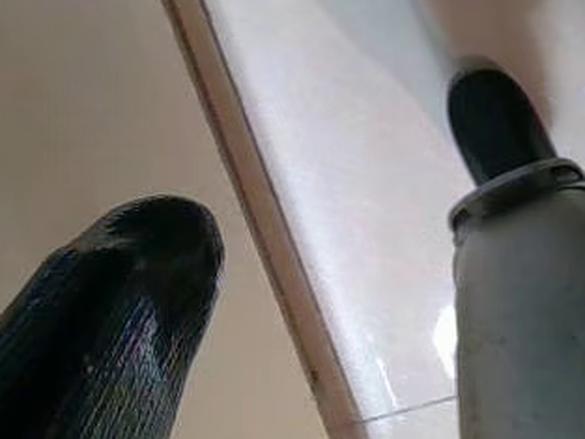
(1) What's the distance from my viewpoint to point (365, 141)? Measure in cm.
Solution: Approximately 63.9 cm.
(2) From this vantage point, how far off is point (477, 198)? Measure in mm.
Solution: Approximately 275 mm.
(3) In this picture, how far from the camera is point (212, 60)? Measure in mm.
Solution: Approximately 654 mm.
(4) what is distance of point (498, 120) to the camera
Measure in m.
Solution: Approximately 0.577 m.
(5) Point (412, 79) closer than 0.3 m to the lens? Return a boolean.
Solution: False
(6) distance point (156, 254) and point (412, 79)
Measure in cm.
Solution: Approximately 55.2 cm.
